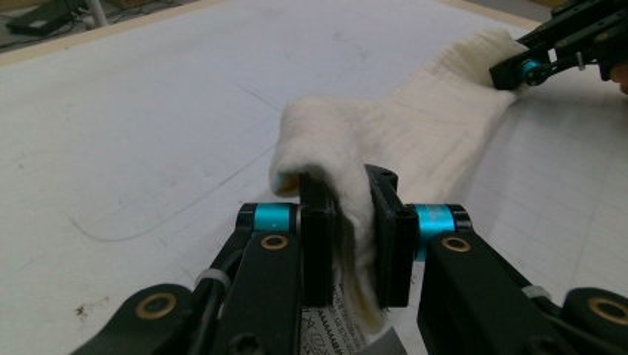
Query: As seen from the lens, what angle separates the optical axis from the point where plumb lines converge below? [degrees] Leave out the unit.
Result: 43
